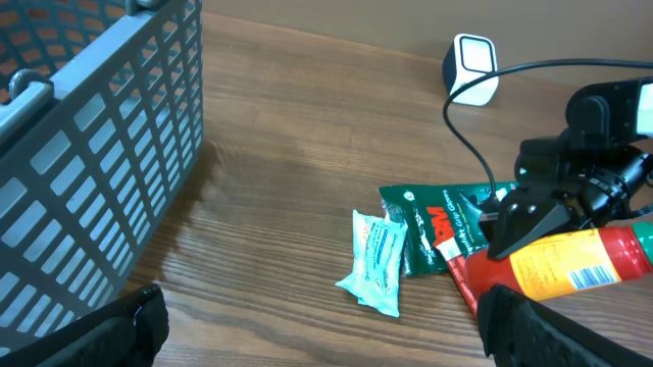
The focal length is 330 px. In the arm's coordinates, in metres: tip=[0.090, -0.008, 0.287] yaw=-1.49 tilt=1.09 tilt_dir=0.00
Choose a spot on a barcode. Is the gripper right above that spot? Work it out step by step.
Barcode: pixel (590, 276)
Going straight down, the gripper lands: below the picture
Error right in the picture ≈ 0.242 m
Error up in the picture ≈ 0.070 m
Picture right, in the arm's axes = (cos(yaw), sin(yaw)) = (cos(-1.49), sin(-1.49)) = (0.081, -0.997)
Picture up, in the arm's axes = (-sin(yaw), cos(yaw)) = (0.997, 0.081)
Move = error right × picture right + error up × picture up = 0.242 × (0.081, -0.997) + 0.070 × (0.997, 0.081) = (0.089, -0.236) m
Goal = tip + move = (0.090, -0.008) + (0.089, -0.236) = (0.179, -0.244) m
Distance to move = √(0.089² + (-0.236)²) = 0.252 m
Lined up (within 0.02 m)? 0.252 ≥ 0.02, so no
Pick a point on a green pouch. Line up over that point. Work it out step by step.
Green pouch: pixel (439, 209)
Going straight down, the gripper lands: below the picture
Error right in the picture ≈ 0.214 m
Error up in the picture ≈ 0.229 m
Picture right, in the arm's axes = (cos(yaw), sin(yaw)) = (cos(-1.49), sin(-1.49)) = (0.081, -0.997)
Picture up, in the arm's axes = (-sin(yaw), cos(yaw)) = (0.997, 0.081)
Move = error right × picture right + error up × picture up = 0.214 × (0.081, -0.997) + 0.229 × (0.997, 0.081) = (0.246, -0.195) m
Goal = tip + move = (0.090, -0.008) + (0.246, -0.195) = (0.336, -0.203) m
Distance to move = √(0.246² + (-0.195)²) = 0.314 m
Already lined up (within 0.02 m)? 0.314 ≥ 0.02, so no
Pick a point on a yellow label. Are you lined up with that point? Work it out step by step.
Yellow label: pixel (563, 265)
Going straight down, the gripper lands: below the picture
Error right in the picture ≈ 0.226 m
Error up in the picture ≈ 0.080 m
Picture right, in the arm's axes = (cos(yaw), sin(yaw)) = (cos(-1.49), sin(-1.49)) = (0.081, -0.997)
Picture up, in the arm's axes = (-sin(yaw), cos(yaw)) = (0.997, 0.081)
Move = error right × picture right + error up × picture up = 0.226 × (0.081, -0.997) + 0.080 × (0.997, 0.081) = (0.098, -0.219) m
Goal = tip + move = (0.090, -0.008) + (0.098, -0.219) = (0.188, -0.227) m
Distance to move = √(0.098² + (-0.219)²) = 0.240 m
Lined up (within 0.02 m)? 0.240 ≥ 0.02, so no
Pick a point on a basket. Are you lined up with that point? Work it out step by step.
Basket: pixel (100, 57)
Going straight down, the gripper lands: below the picture
Error right in the picture ≈ -0.126 m
Error up in the picture ≈ 0.139 m
Picture right, in the arm's axes = (cos(yaw), sin(yaw)) = (cos(-1.49), sin(-1.49)) = (0.081, -0.997)
Picture up, in the arm's axes = (-sin(yaw), cos(yaw)) = (0.997, 0.081)
Move = error right × picture right + error up × picture up = -0.126 × (0.081, -0.997) + 0.139 × (0.997, 0.081) = (0.128, 0.137) m
Goal = tip + move = (0.090, -0.008) + (0.128, 0.137) = (0.218, 0.129) m
Distance to move = √(0.128² + 0.137²) = 0.187 m
Lined up (within 0.02 m)? 0.187 ≥ 0.02, so no
